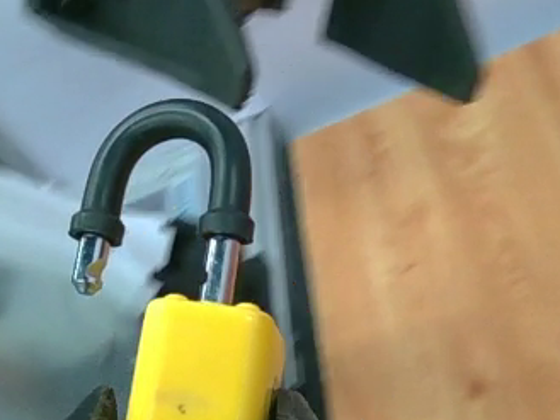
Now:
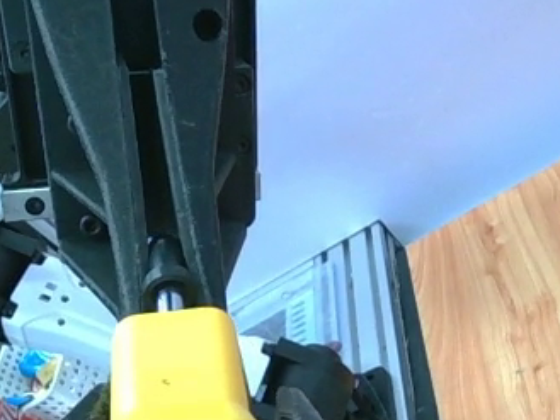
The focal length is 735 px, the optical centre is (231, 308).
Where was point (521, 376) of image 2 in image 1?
[393, 275]
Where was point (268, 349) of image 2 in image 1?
[167, 229]
